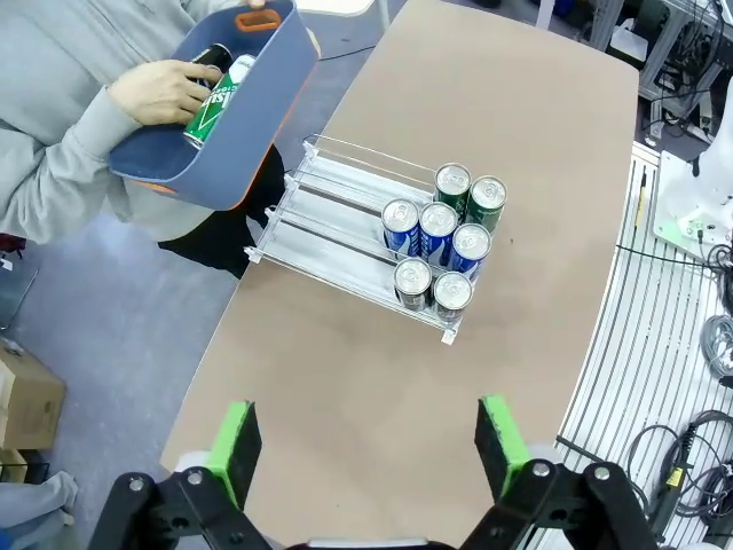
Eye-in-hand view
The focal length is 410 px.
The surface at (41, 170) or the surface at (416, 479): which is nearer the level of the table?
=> surface at (416, 479)
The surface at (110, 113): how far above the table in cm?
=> 36.2
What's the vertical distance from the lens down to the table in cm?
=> 65.3
